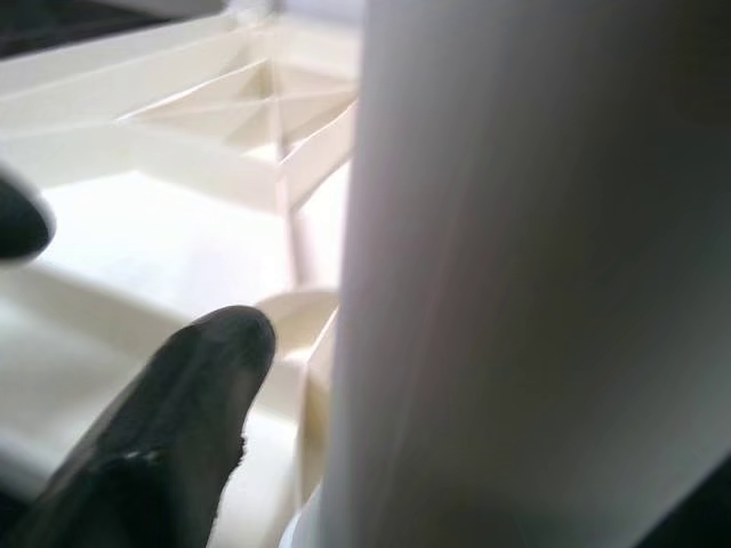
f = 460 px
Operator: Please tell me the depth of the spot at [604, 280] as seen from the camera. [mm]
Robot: It's roughly 53mm from the lens.
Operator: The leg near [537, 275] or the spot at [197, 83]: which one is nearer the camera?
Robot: Closer: the leg near [537, 275]
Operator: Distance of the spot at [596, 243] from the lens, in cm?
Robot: Roughly 5.2cm.
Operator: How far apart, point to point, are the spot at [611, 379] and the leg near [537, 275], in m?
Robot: roughly 0.017m
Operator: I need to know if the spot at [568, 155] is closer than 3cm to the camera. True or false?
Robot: False
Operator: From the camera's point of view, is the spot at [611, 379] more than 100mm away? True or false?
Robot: False
